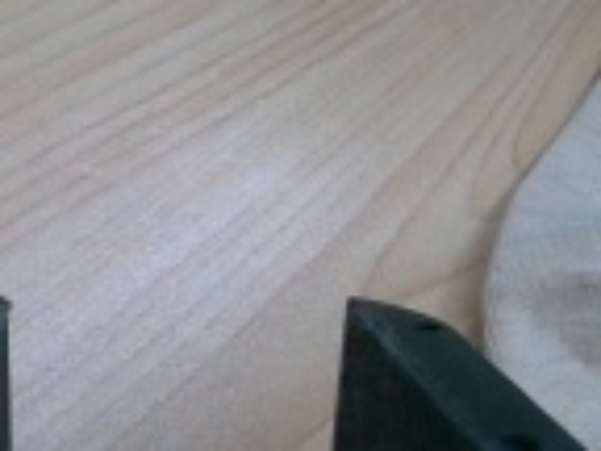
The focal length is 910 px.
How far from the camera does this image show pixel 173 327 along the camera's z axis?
0.509ft

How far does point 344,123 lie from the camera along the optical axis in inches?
7.56

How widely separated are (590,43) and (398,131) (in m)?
0.054

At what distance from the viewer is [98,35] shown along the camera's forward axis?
0.193 meters

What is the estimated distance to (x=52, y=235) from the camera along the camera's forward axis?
0.527ft

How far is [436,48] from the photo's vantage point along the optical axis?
0.211 meters

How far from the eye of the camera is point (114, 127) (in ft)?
0.587

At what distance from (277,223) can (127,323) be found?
3.6 centimetres

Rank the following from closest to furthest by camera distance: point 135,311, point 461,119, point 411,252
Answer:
point 135,311 → point 411,252 → point 461,119

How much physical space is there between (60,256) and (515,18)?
0.391 feet

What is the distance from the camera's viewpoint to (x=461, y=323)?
6.67 inches

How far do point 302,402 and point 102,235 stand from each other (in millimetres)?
47

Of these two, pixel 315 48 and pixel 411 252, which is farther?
pixel 315 48

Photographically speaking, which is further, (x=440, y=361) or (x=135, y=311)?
(x=135, y=311)

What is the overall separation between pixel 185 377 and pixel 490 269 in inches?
2.29

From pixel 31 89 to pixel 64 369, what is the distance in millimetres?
64

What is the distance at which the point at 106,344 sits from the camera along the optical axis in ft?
0.493

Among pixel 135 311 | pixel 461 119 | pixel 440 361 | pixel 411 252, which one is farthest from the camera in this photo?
pixel 461 119

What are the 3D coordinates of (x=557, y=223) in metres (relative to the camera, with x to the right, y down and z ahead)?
(0.045, 0.000, 0.180)

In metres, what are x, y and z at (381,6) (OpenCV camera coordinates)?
(0.016, -0.048, 0.215)

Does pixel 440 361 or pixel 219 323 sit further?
pixel 219 323

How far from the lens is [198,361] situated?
152mm

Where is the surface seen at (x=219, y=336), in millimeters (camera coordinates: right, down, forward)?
(-14, 19, 156)
